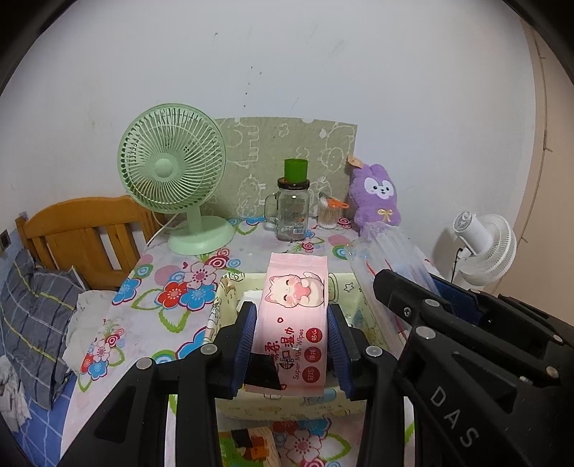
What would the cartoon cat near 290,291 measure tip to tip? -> 3.2cm
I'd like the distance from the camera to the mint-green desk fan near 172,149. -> 30.2cm
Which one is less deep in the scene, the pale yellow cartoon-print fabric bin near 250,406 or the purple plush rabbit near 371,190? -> the pale yellow cartoon-print fabric bin
